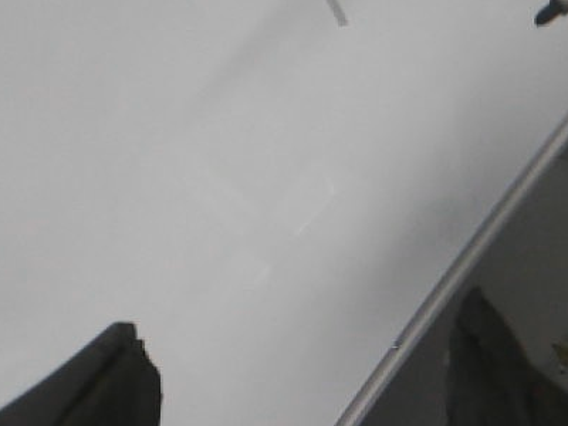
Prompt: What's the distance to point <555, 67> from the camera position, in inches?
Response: Roughly 20.0 in from the viewpoint.

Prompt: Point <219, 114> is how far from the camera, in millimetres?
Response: Somewhere near 378 mm.

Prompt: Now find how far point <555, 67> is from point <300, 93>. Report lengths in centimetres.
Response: Somewhere around 22.1 cm.

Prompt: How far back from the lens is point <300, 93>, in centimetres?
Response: Close to 40.2 cm.

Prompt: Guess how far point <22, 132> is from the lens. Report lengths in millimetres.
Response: Somewhere near 327 mm.

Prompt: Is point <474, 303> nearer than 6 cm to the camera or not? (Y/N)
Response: N.

